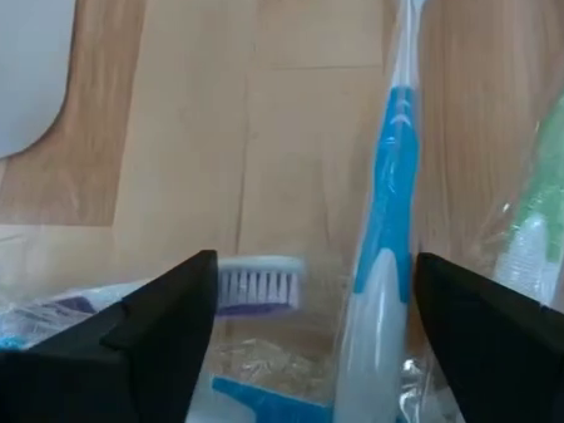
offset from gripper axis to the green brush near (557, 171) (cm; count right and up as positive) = 6.9, 2.2
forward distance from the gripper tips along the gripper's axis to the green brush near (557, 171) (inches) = 0.6
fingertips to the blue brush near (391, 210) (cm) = 2.6
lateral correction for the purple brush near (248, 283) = left
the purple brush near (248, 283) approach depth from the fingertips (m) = 0.007
